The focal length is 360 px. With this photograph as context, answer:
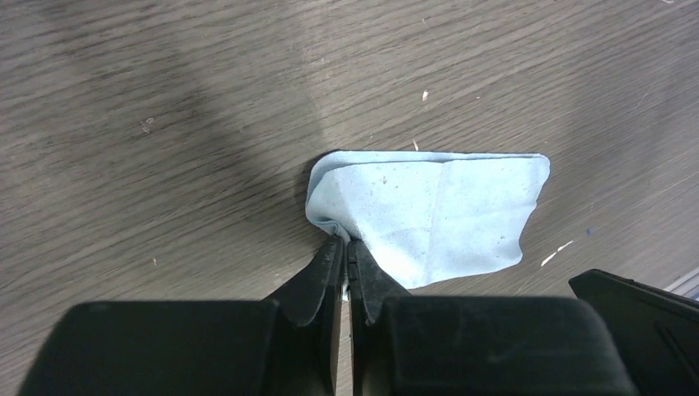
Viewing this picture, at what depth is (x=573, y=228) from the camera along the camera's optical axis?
22.7 centimetres

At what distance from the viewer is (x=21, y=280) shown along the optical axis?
0.106 meters

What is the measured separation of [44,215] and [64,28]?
5.2 cm

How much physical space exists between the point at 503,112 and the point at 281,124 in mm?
97

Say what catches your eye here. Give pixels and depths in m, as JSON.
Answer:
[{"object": "cloth", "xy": [429, 210], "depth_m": 0.161}]

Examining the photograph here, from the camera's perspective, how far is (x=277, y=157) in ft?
0.396

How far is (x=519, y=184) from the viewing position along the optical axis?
18.0 cm

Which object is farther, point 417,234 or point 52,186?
point 417,234

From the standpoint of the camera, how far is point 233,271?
0.447ft

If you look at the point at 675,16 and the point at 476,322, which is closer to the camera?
the point at 476,322

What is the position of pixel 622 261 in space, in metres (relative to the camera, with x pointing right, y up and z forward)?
(0.223, -0.050, 0.287)

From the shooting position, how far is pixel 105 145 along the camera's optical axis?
0.322 feet

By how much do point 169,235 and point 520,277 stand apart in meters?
0.208

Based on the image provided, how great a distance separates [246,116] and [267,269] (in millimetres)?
62

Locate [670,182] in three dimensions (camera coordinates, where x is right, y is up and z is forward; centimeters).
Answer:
(22.9, 1.3, 25.1)

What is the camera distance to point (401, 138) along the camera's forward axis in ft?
0.452

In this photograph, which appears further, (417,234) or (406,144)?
(417,234)

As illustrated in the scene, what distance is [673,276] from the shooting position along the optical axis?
1.180ft
